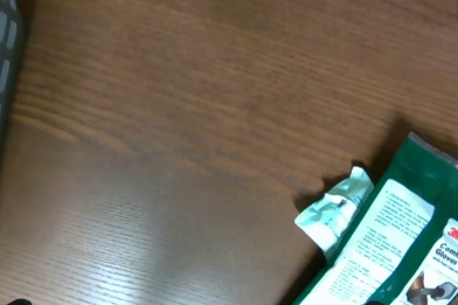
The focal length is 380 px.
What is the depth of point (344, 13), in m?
0.355
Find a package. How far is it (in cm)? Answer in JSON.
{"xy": [324, 220], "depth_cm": 35.7}
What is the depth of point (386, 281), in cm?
34.7
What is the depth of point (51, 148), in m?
0.371
